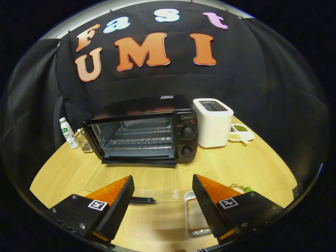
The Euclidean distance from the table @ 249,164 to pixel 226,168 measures 3.5 in.
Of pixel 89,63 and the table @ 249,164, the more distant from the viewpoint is pixel 89,63.
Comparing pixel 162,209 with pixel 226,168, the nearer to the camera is pixel 162,209.
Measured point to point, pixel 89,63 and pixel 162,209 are 40.1 in apart.
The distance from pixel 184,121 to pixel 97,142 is 10.7 in.
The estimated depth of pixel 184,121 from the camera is 10.6 in.
